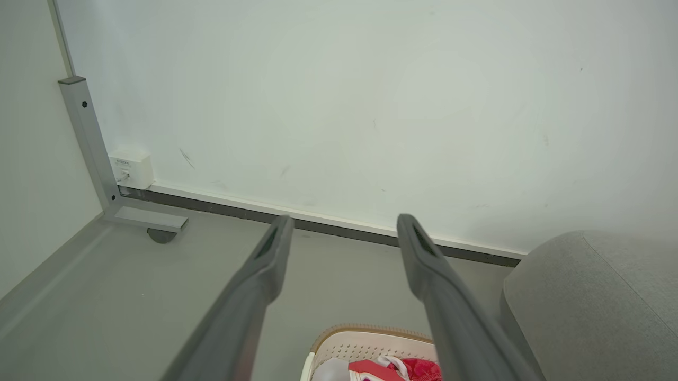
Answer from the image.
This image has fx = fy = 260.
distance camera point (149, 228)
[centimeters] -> 64.3
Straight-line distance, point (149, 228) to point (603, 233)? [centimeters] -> 103.5
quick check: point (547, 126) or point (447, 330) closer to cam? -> point (447, 330)
